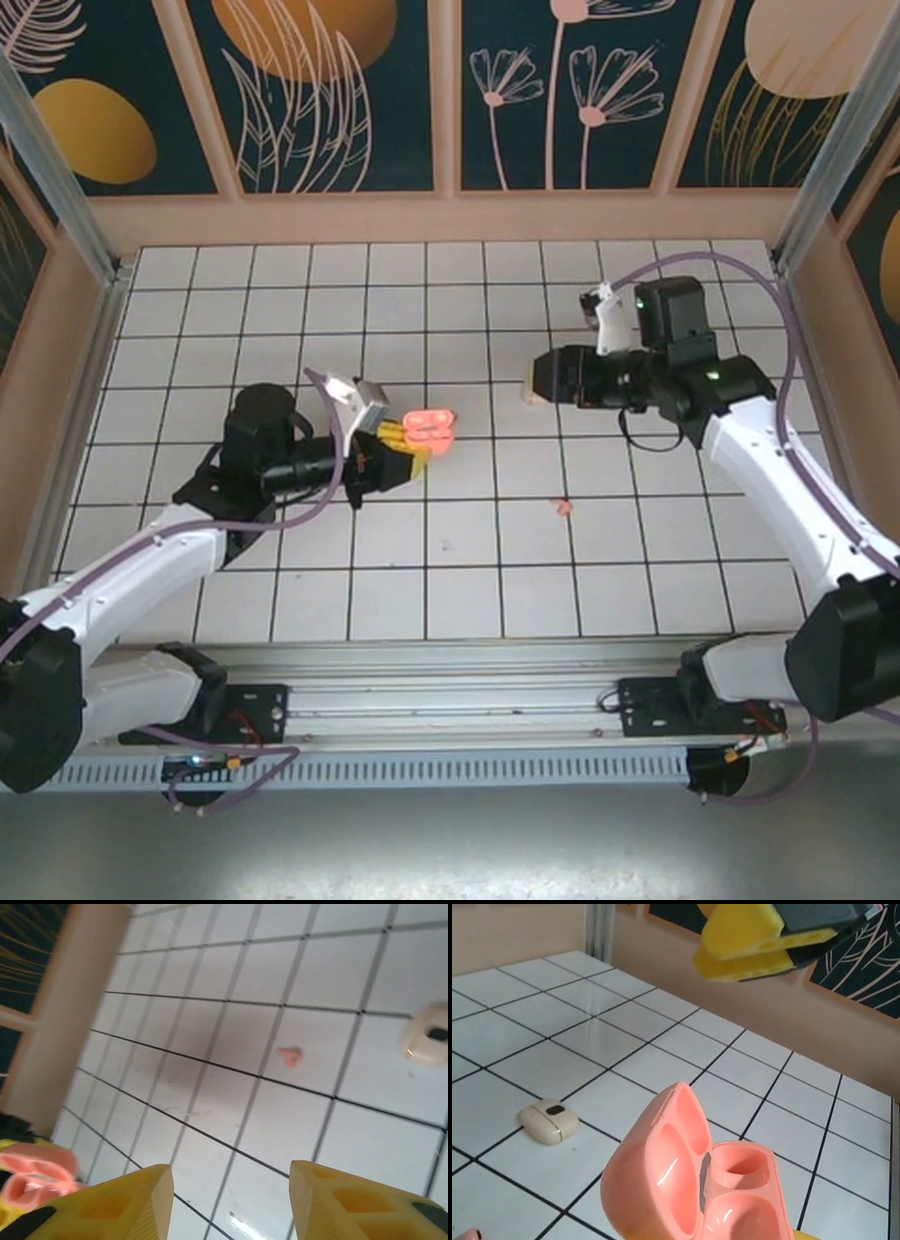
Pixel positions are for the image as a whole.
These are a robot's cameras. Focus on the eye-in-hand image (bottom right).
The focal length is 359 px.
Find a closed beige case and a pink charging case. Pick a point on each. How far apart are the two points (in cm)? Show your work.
Closed beige case: at (550, 1120), depth ≈ 35.4 cm
Pink charging case: at (726, 1215), depth ≈ 7.9 cm
Gap across the image ≈ 17.6 cm
Depth gap = 35.4 - 7.9 = 27.5 cm
Total distance = √(gap across the image² + depth gap²) = √(17.6² + 27.5²) = 32.6 cm
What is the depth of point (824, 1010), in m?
0.684
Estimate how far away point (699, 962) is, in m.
0.217
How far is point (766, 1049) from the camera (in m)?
0.653
